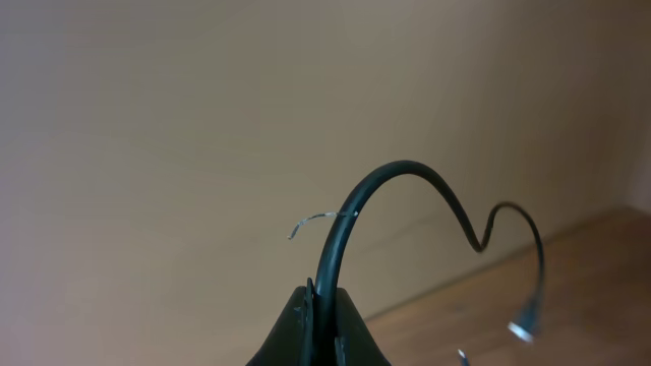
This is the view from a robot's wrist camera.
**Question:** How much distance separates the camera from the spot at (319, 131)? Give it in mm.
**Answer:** 397

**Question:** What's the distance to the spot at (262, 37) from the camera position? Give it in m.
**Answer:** 0.329

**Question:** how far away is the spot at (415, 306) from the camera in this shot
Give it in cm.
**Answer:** 62.1

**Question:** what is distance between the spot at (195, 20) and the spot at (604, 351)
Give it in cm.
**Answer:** 67.1

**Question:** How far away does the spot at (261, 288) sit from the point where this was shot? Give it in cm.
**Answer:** 53.1

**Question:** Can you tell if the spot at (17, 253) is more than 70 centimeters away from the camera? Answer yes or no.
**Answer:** No.

